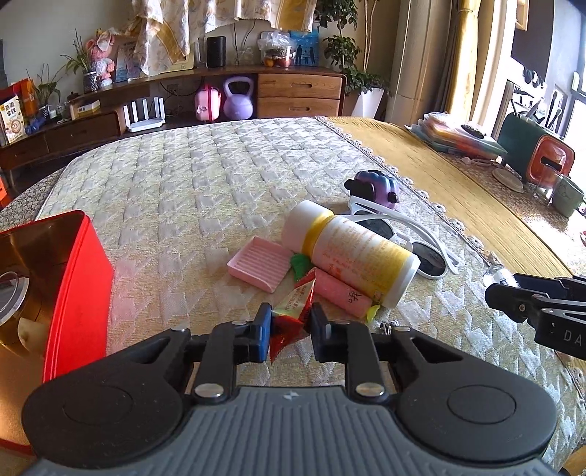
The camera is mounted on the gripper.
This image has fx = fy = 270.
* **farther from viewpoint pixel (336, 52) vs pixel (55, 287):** pixel (336, 52)
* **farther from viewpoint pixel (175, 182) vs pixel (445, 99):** pixel (445, 99)
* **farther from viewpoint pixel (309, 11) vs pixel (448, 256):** pixel (309, 11)
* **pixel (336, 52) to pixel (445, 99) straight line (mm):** 739
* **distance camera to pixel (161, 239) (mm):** 242
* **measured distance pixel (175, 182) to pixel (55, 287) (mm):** 195
